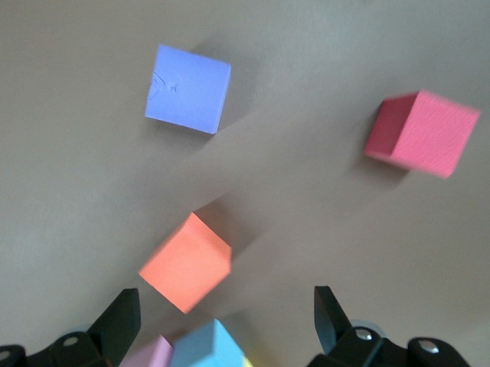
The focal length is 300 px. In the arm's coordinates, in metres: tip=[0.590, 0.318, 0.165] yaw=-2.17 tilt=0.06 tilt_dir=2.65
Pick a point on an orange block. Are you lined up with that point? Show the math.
Orange block: pixel (186, 263)
Where the gripper would land: (234, 212)
Error right in the image: about -0.044 m
Error up in the image: about -0.033 m
Image right, in the arm's axes = (cos(yaw), sin(yaw)) = (cos(-2.17), sin(-2.17)) = (-0.564, -0.826)
Image up, in the arm's axes = (-sin(yaw), cos(yaw)) = (0.826, -0.564)
Move = error right * image right + error up * image up = -0.044 * (-0.564, -0.826) + (-0.033) * (0.826, -0.564) = (-0.002, 0.055) m
New position = tip + move = (0.590, 0.318) + (-0.002, 0.055) = (0.588, 0.373) m
Length of the move = sqrt((-0.002)^2 + 0.055^2) = 0.055 m
Lined up (within 0.02 m)? 0.055 >= 0.02, so no
